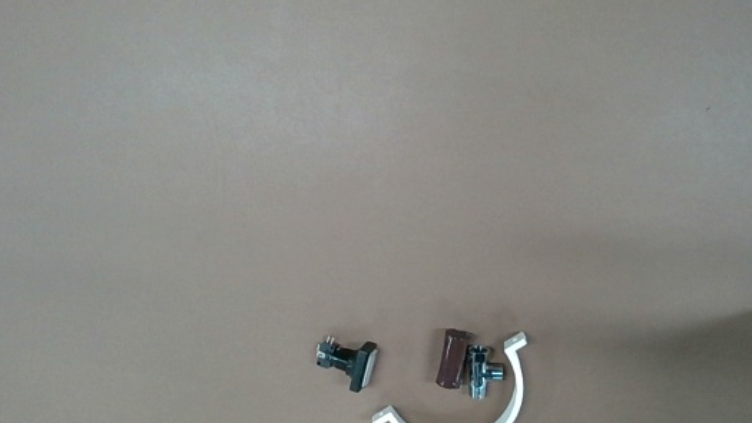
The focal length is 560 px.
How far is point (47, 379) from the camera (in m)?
0.67
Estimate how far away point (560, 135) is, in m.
0.59
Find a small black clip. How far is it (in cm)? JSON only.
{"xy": [347, 359], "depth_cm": 62.5}
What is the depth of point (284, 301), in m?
0.64
